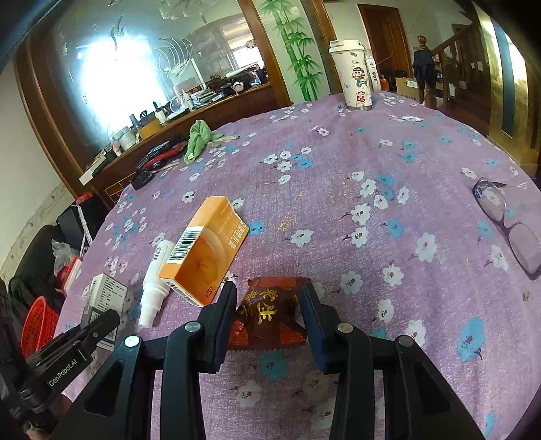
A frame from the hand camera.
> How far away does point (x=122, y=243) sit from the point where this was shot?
312 millimetres.
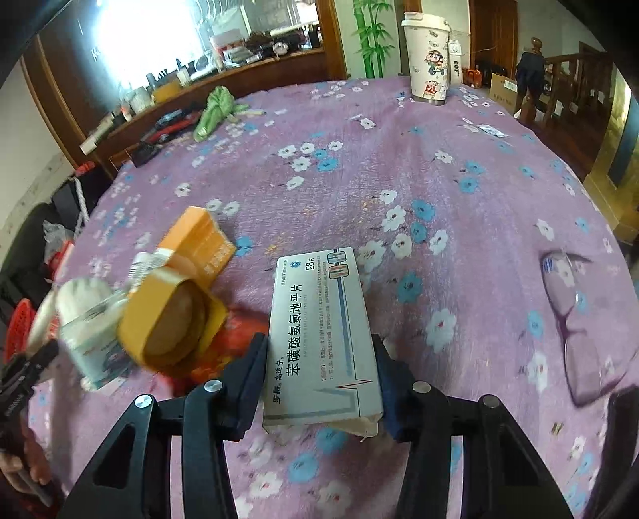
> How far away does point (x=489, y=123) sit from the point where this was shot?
266 millimetres.
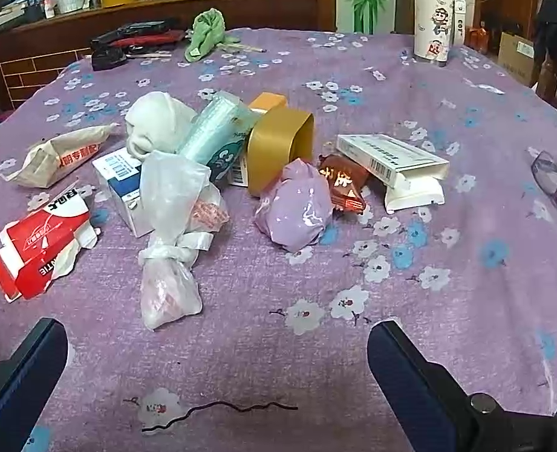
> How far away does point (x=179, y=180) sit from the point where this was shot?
199 millimetres.
